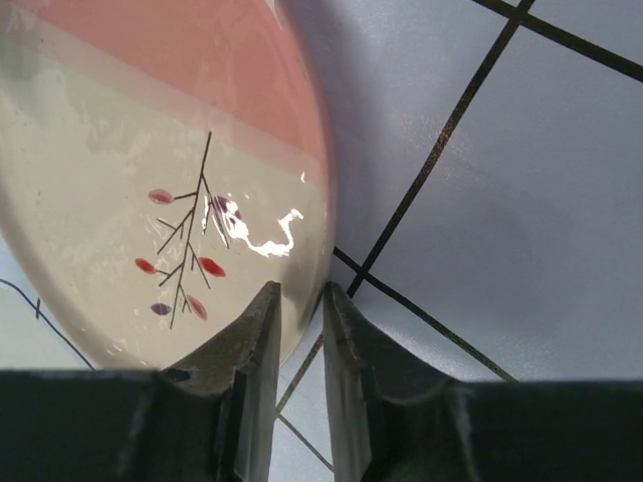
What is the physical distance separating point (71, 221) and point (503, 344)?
0.198 metres

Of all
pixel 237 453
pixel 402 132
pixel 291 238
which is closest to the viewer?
pixel 237 453

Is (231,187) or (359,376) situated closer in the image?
(359,376)

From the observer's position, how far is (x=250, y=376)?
72mm

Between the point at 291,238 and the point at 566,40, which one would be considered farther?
the point at 291,238

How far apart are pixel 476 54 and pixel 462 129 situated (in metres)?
0.019

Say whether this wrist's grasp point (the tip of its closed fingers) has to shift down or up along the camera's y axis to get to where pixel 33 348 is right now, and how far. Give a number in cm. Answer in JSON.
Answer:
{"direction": "down", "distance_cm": 5.8}

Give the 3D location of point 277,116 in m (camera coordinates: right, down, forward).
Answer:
(-0.014, -0.039, 0.135)

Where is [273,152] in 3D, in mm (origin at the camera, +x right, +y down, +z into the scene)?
(-16, -29, 140)

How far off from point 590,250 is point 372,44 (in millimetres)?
79

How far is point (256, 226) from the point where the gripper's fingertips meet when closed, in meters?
0.027

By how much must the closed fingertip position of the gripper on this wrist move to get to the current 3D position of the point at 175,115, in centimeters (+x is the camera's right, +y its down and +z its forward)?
(-4.7, -6.2, 0.6)

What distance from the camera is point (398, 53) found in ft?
0.391

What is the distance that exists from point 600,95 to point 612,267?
42 millimetres

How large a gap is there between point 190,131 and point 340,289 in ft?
0.258

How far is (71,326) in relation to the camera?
23.2 cm

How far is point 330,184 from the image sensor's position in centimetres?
13.4

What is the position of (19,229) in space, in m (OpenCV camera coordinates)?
(-0.168, -0.007, 0.234)

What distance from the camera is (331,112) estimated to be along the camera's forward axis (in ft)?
0.433

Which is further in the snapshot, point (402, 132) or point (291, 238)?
point (291, 238)

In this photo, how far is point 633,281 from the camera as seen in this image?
0.108 meters

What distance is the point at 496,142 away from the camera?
11.4 cm

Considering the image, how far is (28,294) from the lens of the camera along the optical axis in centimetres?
27.3

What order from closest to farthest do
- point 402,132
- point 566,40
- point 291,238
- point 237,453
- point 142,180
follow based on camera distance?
point 237,453 < point 566,40 < point 402,132 < point 291,238 < point 142,180

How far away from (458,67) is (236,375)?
9.4cm

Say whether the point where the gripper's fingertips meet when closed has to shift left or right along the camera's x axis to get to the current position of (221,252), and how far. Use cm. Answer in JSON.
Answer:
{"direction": "left", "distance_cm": 3.1}

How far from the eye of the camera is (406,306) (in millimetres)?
141
